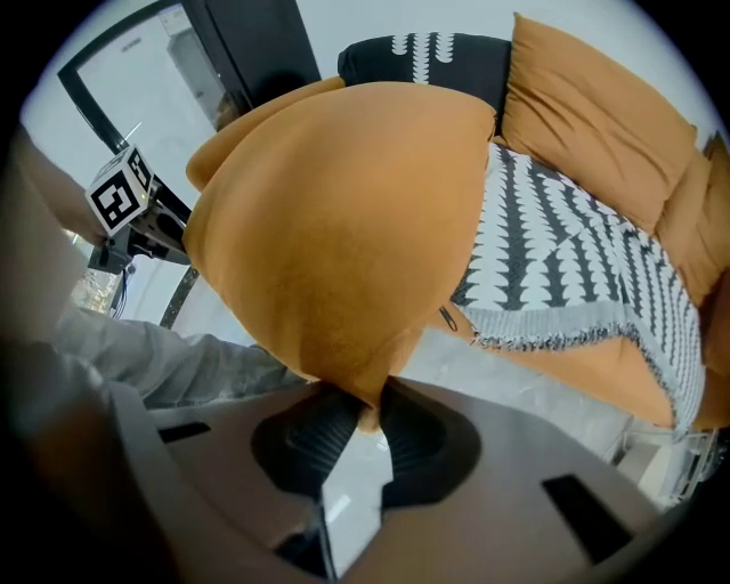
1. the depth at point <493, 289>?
around 165 mm
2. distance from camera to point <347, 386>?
around 96 mm
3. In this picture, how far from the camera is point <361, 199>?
around 99 mm
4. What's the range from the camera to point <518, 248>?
around 164 mm
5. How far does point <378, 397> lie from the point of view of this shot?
around 96 mm
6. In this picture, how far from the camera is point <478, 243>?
around 180 mm
